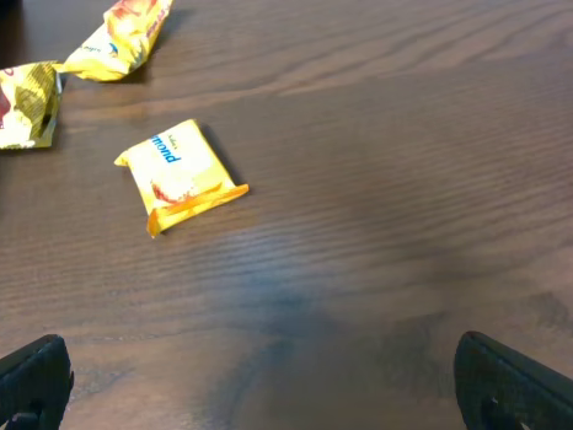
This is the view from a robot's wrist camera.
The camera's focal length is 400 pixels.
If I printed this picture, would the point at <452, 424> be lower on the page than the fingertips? Yes
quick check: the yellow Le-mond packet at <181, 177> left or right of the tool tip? Left
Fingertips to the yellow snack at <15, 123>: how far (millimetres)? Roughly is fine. 249 mm
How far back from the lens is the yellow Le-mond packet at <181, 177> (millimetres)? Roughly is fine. 229 mm
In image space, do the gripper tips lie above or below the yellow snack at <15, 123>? Below
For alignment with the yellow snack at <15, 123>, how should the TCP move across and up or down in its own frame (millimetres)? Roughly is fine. Left 159 mm, up 21 mm
